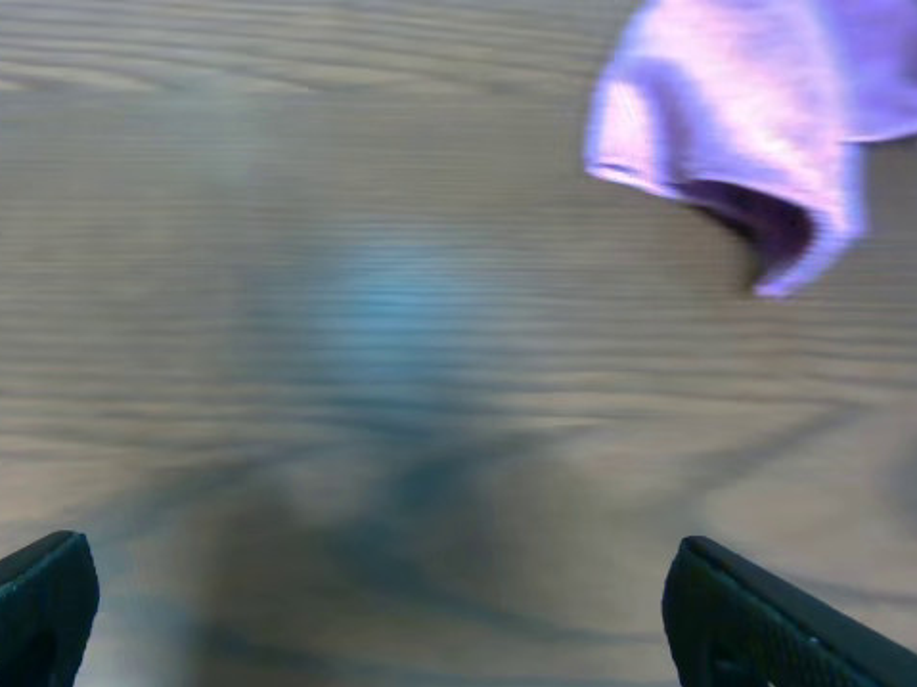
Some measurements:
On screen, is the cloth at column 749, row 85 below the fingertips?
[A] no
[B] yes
[A] no
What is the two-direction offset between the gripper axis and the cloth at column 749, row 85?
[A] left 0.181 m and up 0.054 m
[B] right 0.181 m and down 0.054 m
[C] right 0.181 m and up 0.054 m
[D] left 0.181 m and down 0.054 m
[C] right 0.181 m and up 0.054 m
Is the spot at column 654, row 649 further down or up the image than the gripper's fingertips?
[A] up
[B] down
[B] down
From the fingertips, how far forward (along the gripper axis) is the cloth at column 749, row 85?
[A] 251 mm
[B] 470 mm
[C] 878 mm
[A] 251 mm
